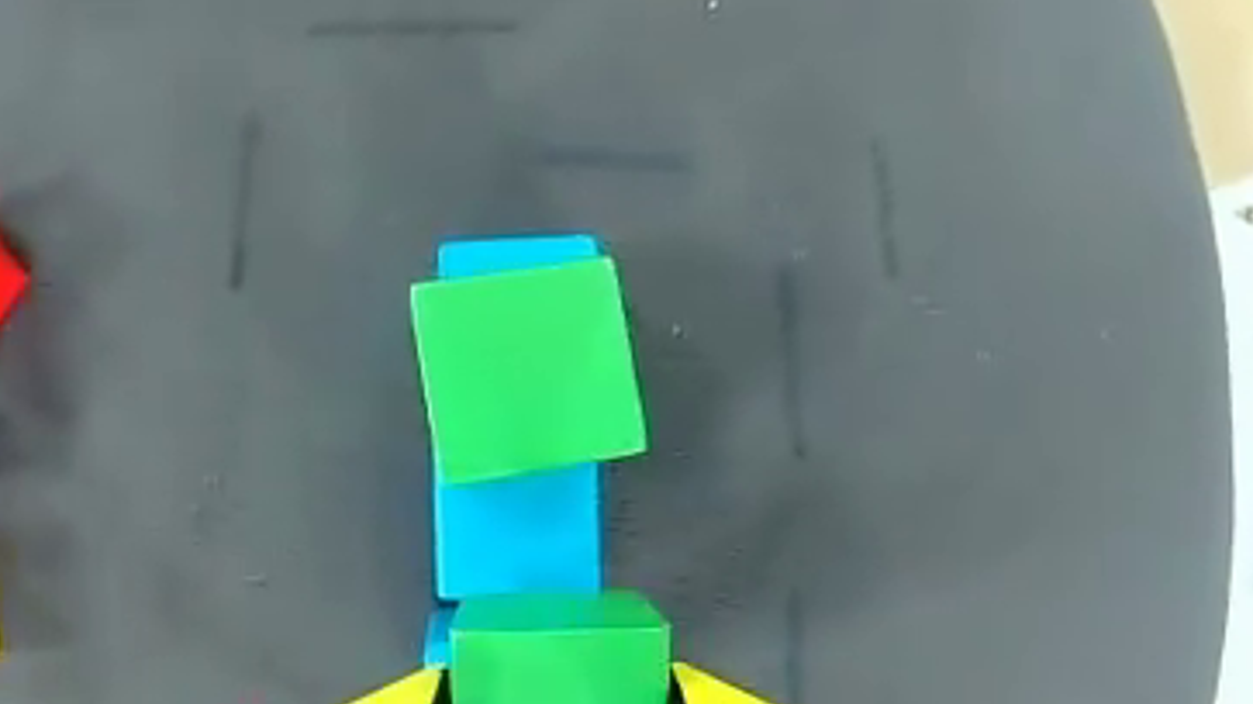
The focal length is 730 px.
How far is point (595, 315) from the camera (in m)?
0.104
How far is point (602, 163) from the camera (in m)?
0.166
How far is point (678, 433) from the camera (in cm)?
16.6
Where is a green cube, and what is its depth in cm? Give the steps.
Location: (519, 350)
Opposite edges: (427, 386), (631, 352)
Size in pixels = √((631 - 427)² + (386 - 352)²) = 207 px
Actual size ≈ 2.9 cm
Depth = focal length · actual size / size in pixels = 730 · 2.9 / 207 = 10.2 cm
